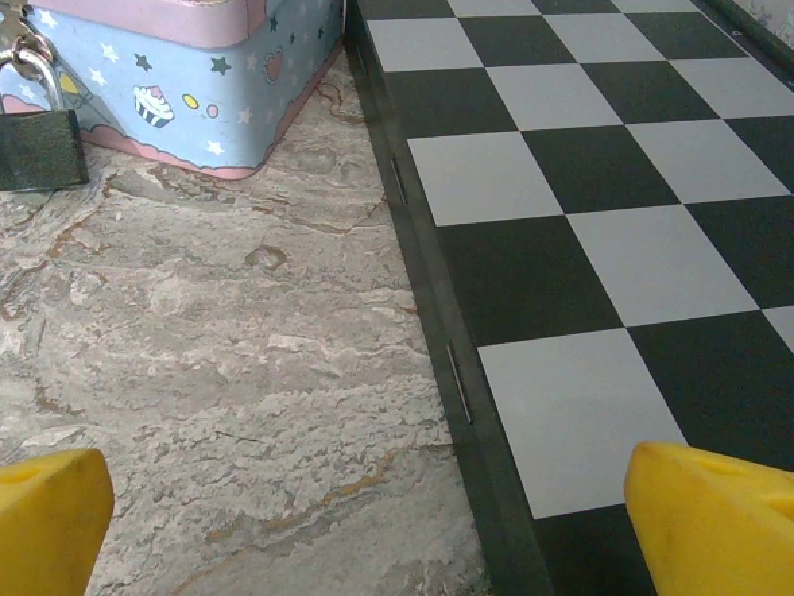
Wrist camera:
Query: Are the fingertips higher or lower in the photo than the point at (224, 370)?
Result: Lower.
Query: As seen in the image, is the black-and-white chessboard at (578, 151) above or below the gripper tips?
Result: Above.
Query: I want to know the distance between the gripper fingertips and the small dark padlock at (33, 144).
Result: 18.1 cm.
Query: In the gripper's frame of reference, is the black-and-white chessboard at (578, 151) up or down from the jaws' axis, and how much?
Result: Up 3.4 cm.
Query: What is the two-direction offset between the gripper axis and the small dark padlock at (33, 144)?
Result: Left 12.5 cm, up 3.2 cm.
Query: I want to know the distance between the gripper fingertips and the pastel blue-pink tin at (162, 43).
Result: 15.3 cm.
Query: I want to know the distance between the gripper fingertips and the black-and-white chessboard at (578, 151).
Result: 13.3 cm.
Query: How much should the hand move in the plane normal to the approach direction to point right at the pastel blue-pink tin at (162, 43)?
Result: Left 6.8 cm, up 6.7 cm.
